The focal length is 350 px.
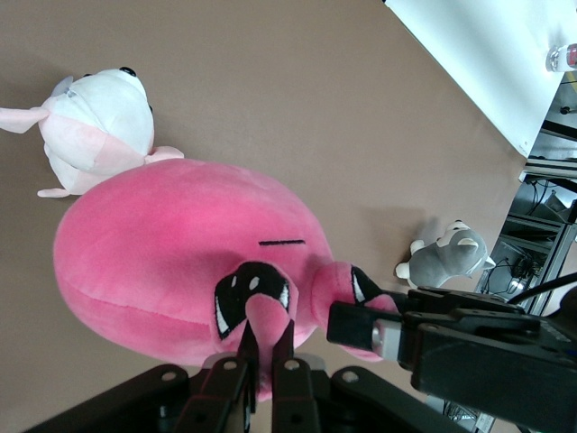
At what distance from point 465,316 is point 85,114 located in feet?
1.13

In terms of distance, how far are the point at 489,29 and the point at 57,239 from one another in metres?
1.01

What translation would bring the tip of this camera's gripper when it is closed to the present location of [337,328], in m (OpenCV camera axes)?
(0.036, -0.002, 0.029)

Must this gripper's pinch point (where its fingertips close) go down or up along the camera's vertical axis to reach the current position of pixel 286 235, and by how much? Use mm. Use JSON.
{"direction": "up", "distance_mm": 53}

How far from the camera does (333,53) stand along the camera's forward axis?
0.63 m

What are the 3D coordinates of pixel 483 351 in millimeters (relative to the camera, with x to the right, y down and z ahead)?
(93, 63, 167)

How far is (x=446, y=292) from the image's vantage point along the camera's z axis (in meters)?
0.24

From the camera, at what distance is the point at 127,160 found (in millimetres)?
353

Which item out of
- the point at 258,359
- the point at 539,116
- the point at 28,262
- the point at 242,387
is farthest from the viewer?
the point at 539,116

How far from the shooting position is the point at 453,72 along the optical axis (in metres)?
0.81

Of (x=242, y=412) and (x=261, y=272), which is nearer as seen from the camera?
(x=242, y=412)

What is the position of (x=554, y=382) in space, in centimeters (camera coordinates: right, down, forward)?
(11.9, 7.3, 15.6)

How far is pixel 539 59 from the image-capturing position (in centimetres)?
99.1

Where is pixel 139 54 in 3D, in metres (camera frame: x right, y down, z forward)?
(-0.205, -0.224, 0.467)

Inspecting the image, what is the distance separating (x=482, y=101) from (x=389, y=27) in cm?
38.0

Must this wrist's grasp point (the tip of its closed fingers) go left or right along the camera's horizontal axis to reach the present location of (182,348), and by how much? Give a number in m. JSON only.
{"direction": "left", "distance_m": 0.046}

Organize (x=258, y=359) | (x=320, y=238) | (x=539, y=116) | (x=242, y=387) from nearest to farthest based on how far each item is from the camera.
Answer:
(x=242, y=387), (x=258, y=359), (x=320, y=238), (x=539, y=116)

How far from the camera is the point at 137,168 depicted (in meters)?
0.21

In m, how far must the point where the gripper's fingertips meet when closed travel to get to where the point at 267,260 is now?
0.05

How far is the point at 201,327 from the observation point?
0.585 feet

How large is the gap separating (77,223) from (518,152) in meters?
1.22

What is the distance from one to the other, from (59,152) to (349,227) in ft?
1.82

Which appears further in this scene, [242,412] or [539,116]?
[539,116]

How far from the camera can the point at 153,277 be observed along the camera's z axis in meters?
0.18

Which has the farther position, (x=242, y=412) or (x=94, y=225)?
(x=94, y=225)

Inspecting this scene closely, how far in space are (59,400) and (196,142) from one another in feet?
1.44

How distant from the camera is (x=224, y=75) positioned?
535mm
